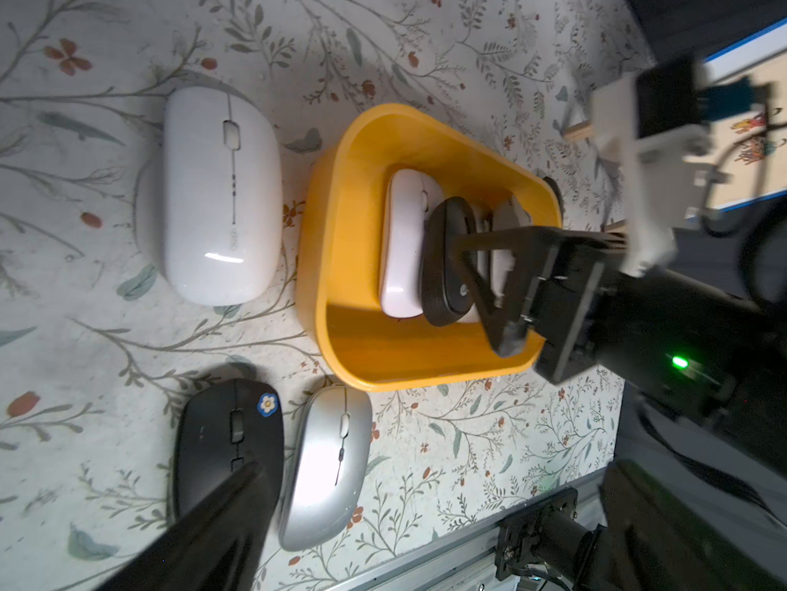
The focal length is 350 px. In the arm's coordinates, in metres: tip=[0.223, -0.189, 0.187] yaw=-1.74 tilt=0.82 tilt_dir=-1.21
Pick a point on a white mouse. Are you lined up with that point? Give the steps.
White mouse: at (223, 196)
Where the gripper would land if lowered vertically: (249, 345)
Error right in the picture ≈ -0.016 m
Error up in the picture ≈ 0.082 m
Picture right, in the arm's axes = (cos(yaw), sin(yaw)) = (cos(-1.74), sin(-1.74)) = (-0.168, -0.986)
Picture up, in the arm's axes = (-sin(yaw), cos(yaw)) = (0.986, -0.168)
Move = error right · picture right + error up · picture up = -0.016 · (-0.168, -0.986) + 0.082 · (0.986, -0.168) = (0.084, 0.002) m
Goal = tip + move = (0.223, -0.189) + (0.084, 0.002) = (0.307, -0.187) m
Distance to move = √(0.084² + 0.002²) = 0.084 m
Lined up (within 0.02 m)? 0.084 ≥ 0.02, so no
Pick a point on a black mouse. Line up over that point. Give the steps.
Black mouse: at (443, 271)
Where the gripper would land if lowered vertically: (249, 345)
Error right in the picture ≈ 0.120 m
Error up in the picture ≈ 0.041 m
Picture right, in the arm's axes = (cos(yaw), sin(yaw)) = (cos(-1.74), sin(-1.74)) = (-0.168, -0.986)
Picture up, in the arm's axes = (-sin(yaw), cos(yaw)) = (0.986, -0.168)
Move = error right · picture right + error up · picture up = 0.120 · (-0.168, -0.986) + 0.041 · (0.986, -0.168) = (0.020, -0.125) m
Goal = tip + move = (0.223, -0.189) + (0.020, -0.125) = (0.243, -0.314) m
Distance to move = √(0.020² + (-0.125)²) = 0.127 m
Lined up to begin with (within 0.02 m)? 0.127 ≥ 0.02, so no
